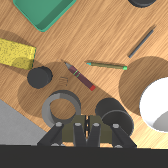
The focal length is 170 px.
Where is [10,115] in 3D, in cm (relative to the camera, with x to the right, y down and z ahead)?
(-61.2, 26.0, 139.0)

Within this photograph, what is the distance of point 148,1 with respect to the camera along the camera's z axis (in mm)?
418

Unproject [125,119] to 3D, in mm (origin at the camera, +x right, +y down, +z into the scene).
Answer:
(108, 93, 435)

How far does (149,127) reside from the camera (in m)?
0.494

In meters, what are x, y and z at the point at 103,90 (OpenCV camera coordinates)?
(0.056, 0.019, 0.476)

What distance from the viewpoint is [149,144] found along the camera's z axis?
50.3 centimetres

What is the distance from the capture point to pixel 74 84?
18.60 inches

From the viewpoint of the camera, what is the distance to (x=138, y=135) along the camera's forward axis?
498mm

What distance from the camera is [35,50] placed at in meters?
0.452

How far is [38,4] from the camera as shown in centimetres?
43.4

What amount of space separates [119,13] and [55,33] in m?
0.177

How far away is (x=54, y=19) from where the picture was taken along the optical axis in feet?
1.408

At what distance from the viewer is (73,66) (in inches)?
18.27

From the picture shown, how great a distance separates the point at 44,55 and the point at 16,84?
0.380 ft
